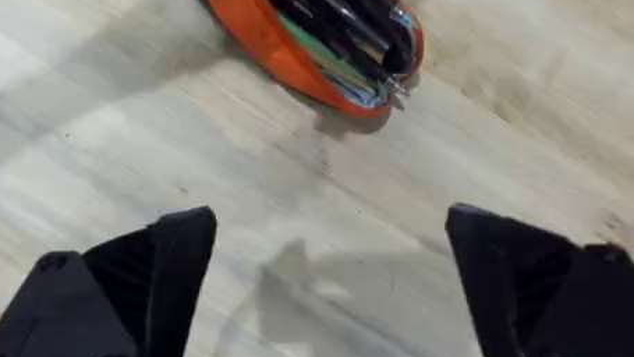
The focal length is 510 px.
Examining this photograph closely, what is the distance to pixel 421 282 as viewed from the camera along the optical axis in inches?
17.59

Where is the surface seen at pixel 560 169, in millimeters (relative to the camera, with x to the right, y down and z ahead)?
(222, -8, 460)

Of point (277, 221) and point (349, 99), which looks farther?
point (277, 221)

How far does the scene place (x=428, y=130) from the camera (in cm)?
46.3

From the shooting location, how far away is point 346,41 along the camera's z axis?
0.433 meters

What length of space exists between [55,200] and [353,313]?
27.8cm

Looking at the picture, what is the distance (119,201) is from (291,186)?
0.152 m

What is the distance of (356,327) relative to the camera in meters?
0.442

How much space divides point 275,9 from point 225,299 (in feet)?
0.830

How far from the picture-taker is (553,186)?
0.458m

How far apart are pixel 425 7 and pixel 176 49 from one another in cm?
23.3

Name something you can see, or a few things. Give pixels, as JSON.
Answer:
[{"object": "bag", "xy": [294, 29]}]

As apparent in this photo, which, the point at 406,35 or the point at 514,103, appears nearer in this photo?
the point at 406,35

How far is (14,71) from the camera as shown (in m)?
0.462

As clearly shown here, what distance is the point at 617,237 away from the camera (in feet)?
1.491

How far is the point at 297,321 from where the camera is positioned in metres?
0.441

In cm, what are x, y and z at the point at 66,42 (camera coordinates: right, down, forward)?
(-22.6, -12.3, 46.6)

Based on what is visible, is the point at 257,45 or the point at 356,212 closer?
the point at 257,45
